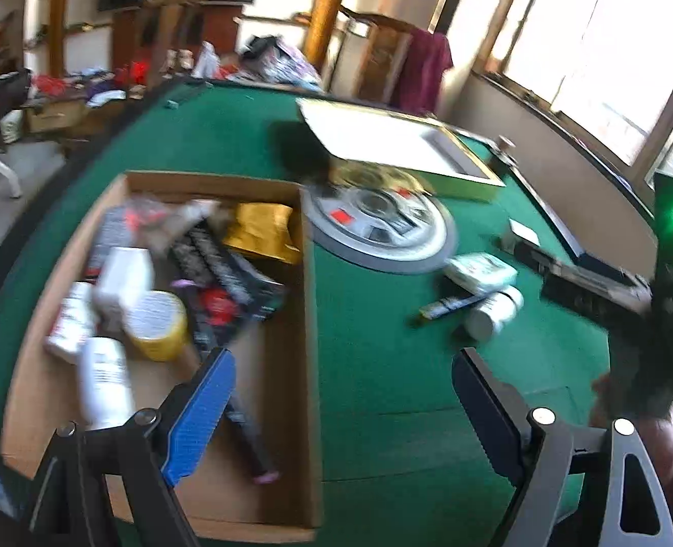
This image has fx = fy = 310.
Q1. Order the yellow pouch at column 261, row 232 and the cardboard box at column 309, row 309 by distance to the camera: which is closest?
A1. The cardboard box sits closer.

Q2. what depth is the green table at column 381, row 371 at
A2. 241mm, roughly.

Q3. How far does the point at column 520, row 137 lie from the point of view of this shot?
A3. Depth: 1374mm.

Q4. Okay, the carton at column 481, row 271 versus the point at column 510, row 80: which one's closer to the camera?
A4. The carton at column 481, row 271 sits closer.

